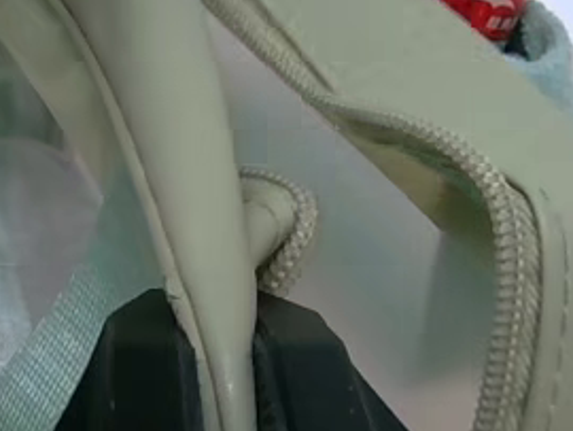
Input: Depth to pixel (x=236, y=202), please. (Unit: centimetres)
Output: 8.8 centimetres
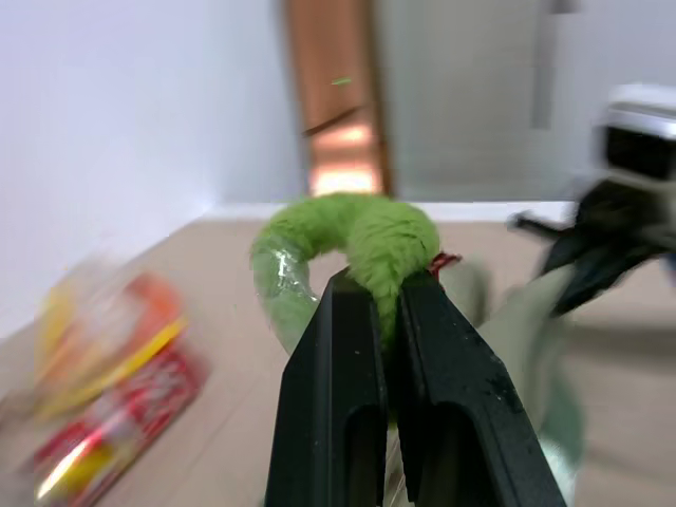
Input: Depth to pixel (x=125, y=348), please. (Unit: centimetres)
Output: 37.3 centimetres
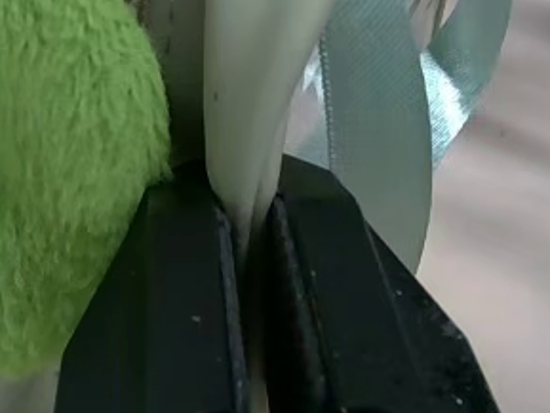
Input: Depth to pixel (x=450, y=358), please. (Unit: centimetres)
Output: 6.6 centimetres
